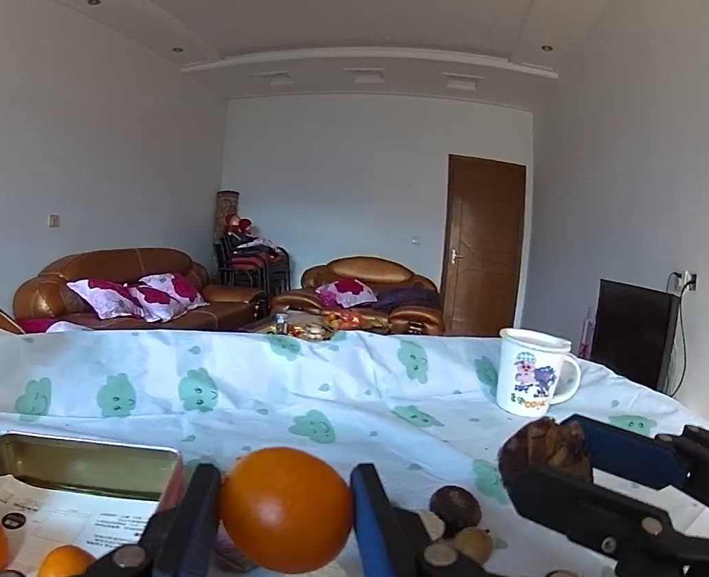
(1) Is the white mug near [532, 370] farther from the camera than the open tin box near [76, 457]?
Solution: Yes
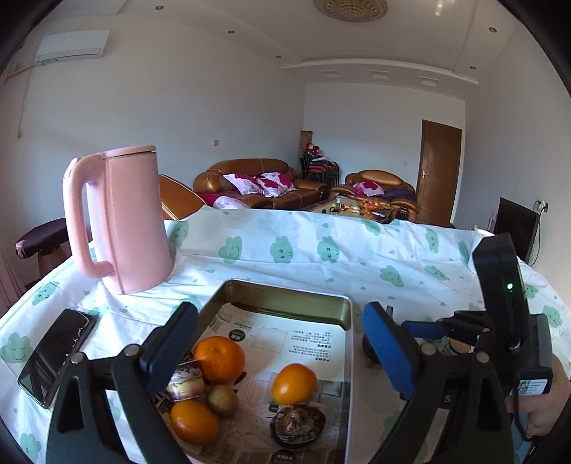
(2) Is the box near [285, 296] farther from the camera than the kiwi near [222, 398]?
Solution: Yes
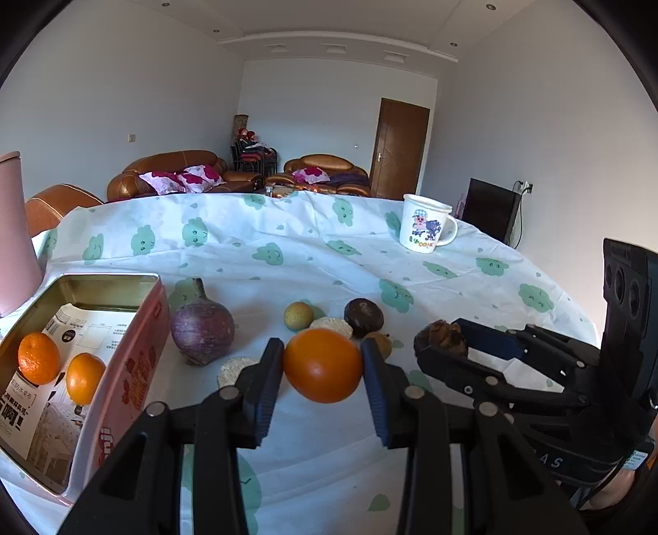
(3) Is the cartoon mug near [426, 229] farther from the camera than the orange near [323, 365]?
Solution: Yes
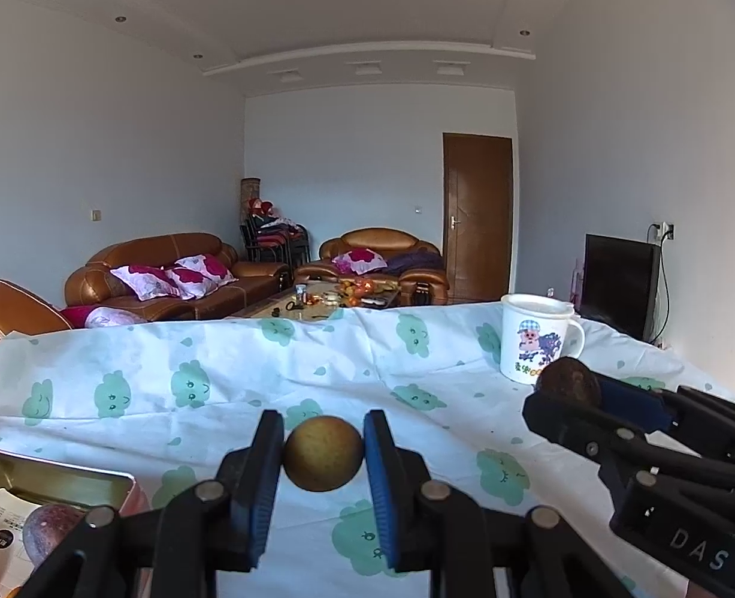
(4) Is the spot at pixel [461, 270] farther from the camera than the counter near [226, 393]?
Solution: Yes
